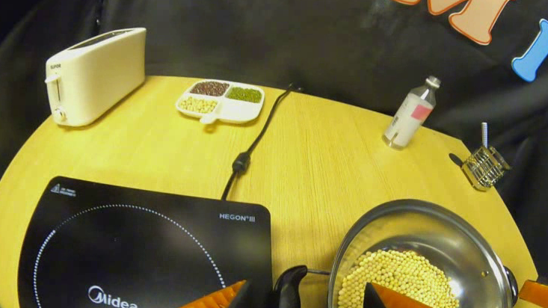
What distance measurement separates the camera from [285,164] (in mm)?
353

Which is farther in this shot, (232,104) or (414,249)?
(232,104)

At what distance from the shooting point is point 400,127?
438 millimetres

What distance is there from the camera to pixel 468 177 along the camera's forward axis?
17.50 inches

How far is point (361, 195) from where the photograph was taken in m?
0.331

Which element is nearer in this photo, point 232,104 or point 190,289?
point 190,289

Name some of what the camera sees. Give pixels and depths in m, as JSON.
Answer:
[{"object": "flat black induction cooktop", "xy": [133, 250], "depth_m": 0.159}, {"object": "round shiny steel pot", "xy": [421, 288], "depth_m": 0.189}, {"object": "yellow wooden table", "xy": [327, 168], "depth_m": 0.365}]

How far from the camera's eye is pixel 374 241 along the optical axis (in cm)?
22.1

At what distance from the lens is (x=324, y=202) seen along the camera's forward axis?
1.001ft

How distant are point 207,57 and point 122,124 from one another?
28.8cm

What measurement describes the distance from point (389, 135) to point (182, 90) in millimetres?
453

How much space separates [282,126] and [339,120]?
144 mm

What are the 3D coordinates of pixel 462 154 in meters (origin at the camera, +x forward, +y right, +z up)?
(0.542, 0.543, 0.022)

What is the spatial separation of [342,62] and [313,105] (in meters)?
0.140

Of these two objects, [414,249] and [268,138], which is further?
[268,138]

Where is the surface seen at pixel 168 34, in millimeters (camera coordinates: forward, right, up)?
(486, -273, 347)

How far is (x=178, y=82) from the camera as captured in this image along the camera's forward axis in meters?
0.506

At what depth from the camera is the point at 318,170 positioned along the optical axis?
0.355 metres
